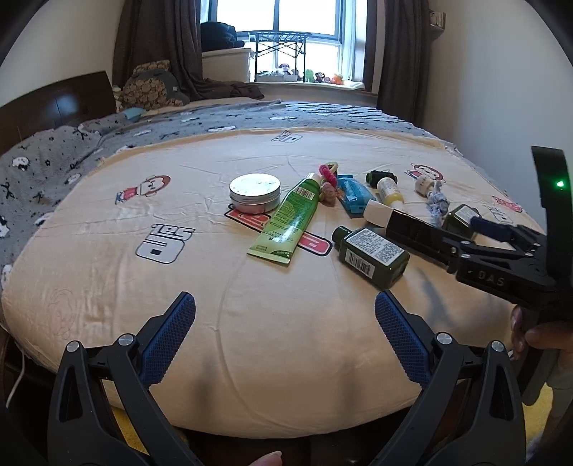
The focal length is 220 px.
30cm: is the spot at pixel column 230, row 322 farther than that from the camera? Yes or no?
no
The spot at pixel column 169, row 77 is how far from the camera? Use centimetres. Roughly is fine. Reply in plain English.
The z-distance from the camera to the spot at pixel column 169, row 77 is 116cm.
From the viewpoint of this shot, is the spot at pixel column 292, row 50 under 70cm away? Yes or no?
no
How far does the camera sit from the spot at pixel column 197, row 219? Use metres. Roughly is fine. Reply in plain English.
In camera coordinates, the spot at pixel column 197, row 219 has a depth of 0.27m.
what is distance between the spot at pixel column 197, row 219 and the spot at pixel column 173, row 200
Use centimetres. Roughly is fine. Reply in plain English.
The estimated distance from the spot at pixel column 173, row 200 to the spot at pixel column 197, row 219 is 8cm.
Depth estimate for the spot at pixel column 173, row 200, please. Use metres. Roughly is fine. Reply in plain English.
The spot at pixel column 173, row 200 lies at roughly 0.31m from the camera.
